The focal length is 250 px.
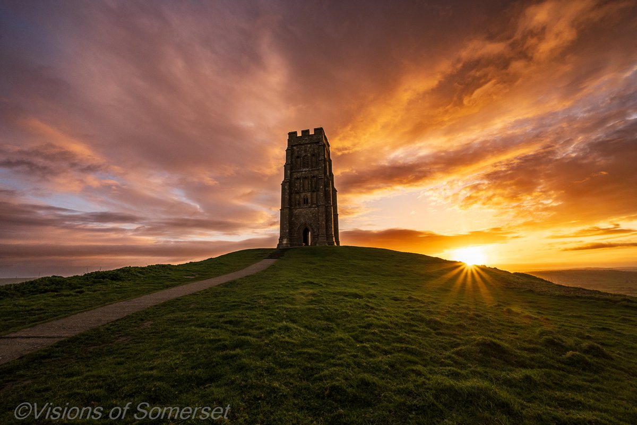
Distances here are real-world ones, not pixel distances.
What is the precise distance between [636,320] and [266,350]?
74.7 ft

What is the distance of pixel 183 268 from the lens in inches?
1126

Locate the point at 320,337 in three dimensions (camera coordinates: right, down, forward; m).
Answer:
(0.07, 4.90, 9.87)

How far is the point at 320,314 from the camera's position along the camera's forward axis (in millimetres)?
12555

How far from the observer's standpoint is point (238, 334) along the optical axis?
9.59m

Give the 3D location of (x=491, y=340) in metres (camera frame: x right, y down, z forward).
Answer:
(6.80, 5.01, 9.82)

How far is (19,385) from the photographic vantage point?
6309mm

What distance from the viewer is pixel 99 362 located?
7.48 meters

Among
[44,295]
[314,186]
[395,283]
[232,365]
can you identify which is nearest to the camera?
[232,365]

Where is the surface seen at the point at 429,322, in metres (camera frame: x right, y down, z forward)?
(5.61, 5.55, 12.62)

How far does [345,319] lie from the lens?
12156 millimetres

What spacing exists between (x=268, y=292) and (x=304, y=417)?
11.0m

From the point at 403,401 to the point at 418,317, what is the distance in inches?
303

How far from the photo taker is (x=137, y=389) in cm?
613

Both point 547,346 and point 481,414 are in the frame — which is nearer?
point 481,414

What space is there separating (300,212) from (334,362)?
149 ft

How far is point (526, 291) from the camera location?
24.0 metres

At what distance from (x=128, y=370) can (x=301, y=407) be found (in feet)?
16.4

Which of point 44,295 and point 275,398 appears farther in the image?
point 44,295

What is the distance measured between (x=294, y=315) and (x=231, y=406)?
249 inches

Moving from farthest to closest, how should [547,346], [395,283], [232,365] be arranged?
[395,283] > [547,346] > [232,365]

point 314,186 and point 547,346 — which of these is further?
point 314,186

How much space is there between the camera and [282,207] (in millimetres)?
52594
